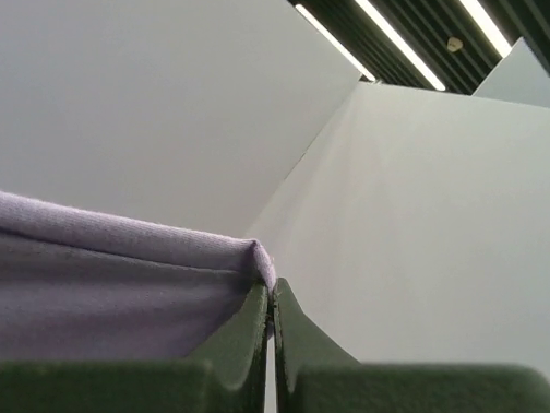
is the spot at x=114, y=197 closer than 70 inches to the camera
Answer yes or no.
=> Yes
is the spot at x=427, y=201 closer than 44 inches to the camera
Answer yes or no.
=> Yes
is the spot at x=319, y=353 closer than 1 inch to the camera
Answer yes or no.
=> No
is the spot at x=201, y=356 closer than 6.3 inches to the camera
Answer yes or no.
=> Yes
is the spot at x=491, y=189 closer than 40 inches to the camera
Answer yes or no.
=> Yes
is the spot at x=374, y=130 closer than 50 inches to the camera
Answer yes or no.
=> Yes
